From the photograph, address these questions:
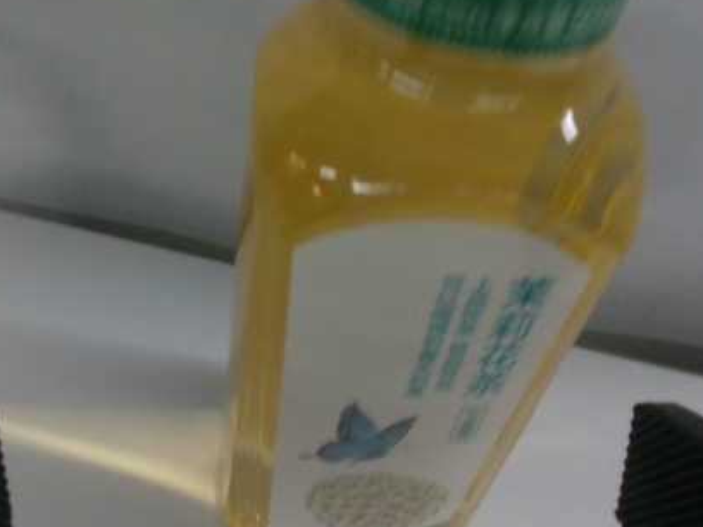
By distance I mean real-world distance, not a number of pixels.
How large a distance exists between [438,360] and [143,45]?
0.15 m

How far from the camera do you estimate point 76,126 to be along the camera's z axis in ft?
0.87

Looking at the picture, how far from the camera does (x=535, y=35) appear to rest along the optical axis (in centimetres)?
22.4

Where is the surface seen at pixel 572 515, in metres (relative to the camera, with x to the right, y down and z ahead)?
(0.064, 0.073, 0.235)

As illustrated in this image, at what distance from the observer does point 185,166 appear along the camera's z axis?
0.892 ft

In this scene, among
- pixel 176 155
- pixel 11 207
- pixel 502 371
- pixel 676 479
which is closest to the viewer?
pixel 676 479

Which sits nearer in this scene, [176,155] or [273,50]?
[273,50]

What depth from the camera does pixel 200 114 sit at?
25.5 cm

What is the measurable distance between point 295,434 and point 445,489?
0.04 metres

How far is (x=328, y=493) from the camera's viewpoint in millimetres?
168

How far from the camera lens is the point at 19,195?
291mm

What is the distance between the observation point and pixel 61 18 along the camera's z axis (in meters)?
0.23

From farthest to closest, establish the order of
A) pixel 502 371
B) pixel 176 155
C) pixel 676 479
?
1. pixel 176 155
2. pixel 502 371
3. pixel 676 479

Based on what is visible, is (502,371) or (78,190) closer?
(502,371)

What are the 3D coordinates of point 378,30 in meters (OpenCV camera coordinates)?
(0.008, -0.068, 0.229)

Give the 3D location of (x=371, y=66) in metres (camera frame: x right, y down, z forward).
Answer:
(0.006, -0.059, 0.236)

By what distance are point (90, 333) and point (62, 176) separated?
6.8 centimetres

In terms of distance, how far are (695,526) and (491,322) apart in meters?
0.04

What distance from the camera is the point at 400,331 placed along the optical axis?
129 mm

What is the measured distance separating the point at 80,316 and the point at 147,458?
0.196 feet

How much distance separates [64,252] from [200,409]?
8.3 cm

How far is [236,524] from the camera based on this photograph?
0.644 ft

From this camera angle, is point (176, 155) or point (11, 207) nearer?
point (176, 155)
